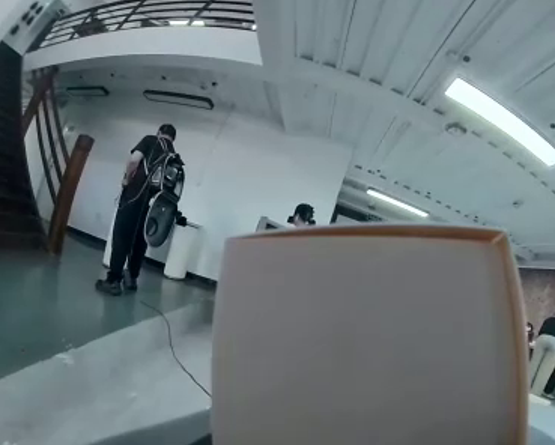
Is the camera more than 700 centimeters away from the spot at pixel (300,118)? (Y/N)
N
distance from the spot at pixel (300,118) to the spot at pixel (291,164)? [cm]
68.2 centimeters
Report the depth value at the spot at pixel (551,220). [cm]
192.7 centimeters
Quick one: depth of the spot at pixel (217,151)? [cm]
363.1 centimeters
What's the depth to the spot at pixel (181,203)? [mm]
3552 millimeters
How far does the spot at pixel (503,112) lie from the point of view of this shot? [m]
1.081 meters
